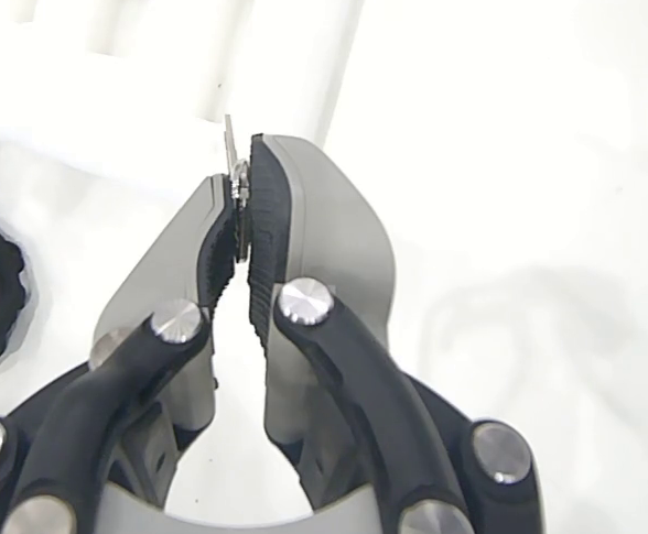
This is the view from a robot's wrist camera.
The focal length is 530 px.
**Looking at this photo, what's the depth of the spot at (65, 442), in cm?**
That's 7 centimetres.

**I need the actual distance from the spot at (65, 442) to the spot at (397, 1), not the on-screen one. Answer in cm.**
About 28 centimetres, straight-line.

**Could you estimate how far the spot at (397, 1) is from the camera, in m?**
Depth: 0.28 metres.

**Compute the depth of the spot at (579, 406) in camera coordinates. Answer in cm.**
27 centimetres.

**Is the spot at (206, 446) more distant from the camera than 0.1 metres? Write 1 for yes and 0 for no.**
1

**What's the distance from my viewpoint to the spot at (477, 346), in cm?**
I'd estimate 28 centimetres.

